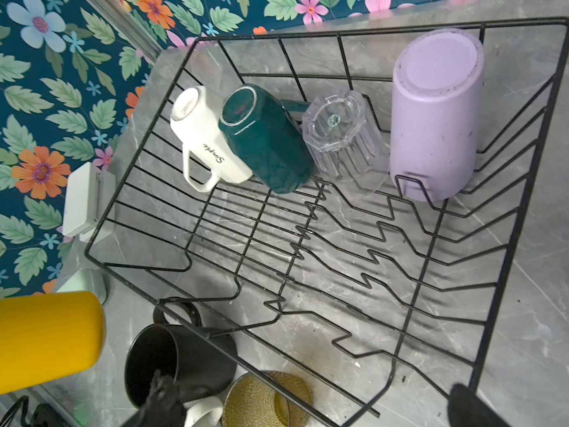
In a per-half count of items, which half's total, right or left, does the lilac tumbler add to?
Right.
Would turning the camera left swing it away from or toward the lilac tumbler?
Away from.
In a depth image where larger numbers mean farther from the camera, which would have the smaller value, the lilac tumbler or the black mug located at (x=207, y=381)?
The lilac tumbler.
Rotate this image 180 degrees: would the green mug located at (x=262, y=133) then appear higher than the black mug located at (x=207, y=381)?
No.
